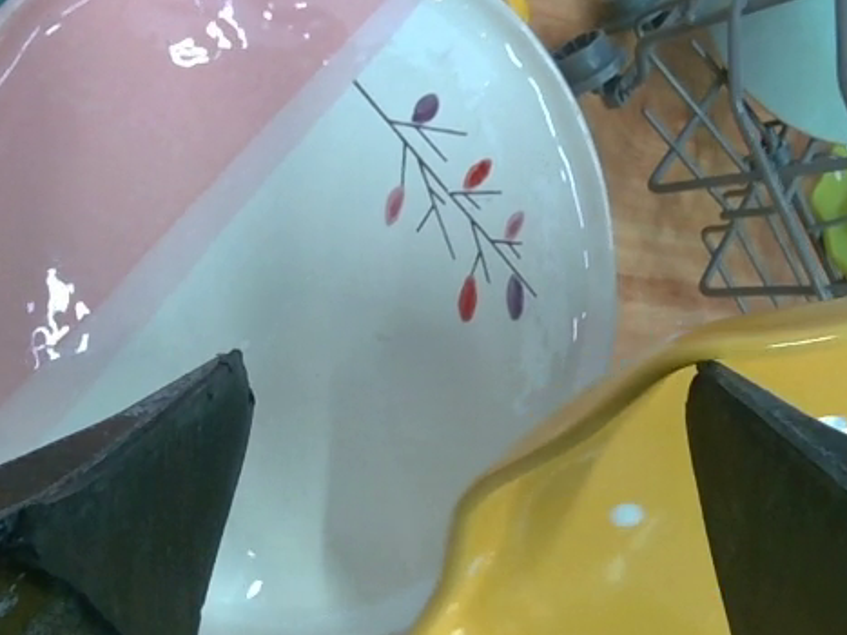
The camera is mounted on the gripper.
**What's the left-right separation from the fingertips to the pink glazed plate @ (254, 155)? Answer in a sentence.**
The side-to-side move that centers the gripper on the pink glazed plate @ (254, 155) is 0.058 m left.

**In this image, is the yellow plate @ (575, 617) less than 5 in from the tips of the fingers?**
yes

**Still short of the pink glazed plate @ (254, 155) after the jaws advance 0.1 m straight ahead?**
no

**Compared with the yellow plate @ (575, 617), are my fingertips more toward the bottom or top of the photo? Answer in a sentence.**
The fingertips are nearer the top of the photo than the yellow plate @ (575, 617).

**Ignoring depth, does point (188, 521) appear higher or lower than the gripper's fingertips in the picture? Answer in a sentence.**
Point (188, 521) is lower in the picture.

